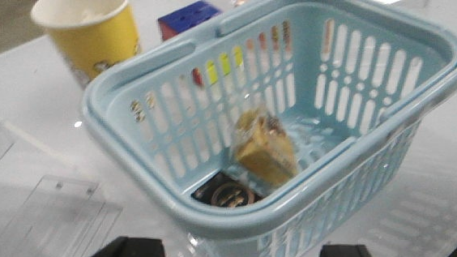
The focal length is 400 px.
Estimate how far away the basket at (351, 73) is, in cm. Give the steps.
Actual size ≈ 26.3 cm
Opposite edges: (212, 19), (374, 195)
Size in the image = √((374 - 212)² + (195 - 19)²) = 239 px
Depth = focal length × actual size / size in the image = 400 × 26.3 / 239 = 44.0 cm
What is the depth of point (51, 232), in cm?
48.8
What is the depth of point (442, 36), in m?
0.366
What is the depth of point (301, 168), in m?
0.509
